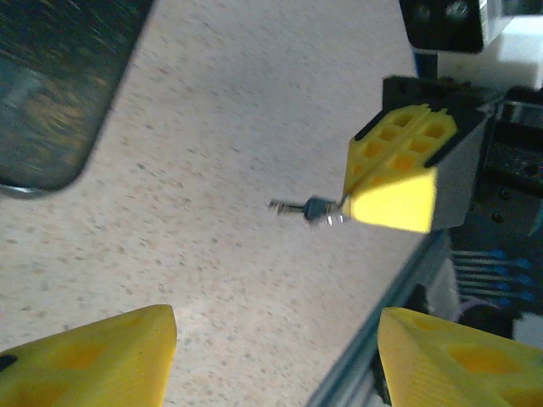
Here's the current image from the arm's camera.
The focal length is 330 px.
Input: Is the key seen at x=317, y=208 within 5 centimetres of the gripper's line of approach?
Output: yes
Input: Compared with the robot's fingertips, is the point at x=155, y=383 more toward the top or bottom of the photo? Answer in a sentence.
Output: The point at x=155, y=383 is closer to the bottom edge than the robot's fingertips.
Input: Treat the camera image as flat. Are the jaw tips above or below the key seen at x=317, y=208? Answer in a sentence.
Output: The jaw tips appear below the key seen at x=317, y=208 in the camera image.
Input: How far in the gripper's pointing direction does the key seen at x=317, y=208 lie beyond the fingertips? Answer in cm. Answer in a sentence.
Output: In the gripper's forward direction, the gap from the tips to the key seen at x=317, y=208 measures 8.1 centimetres.
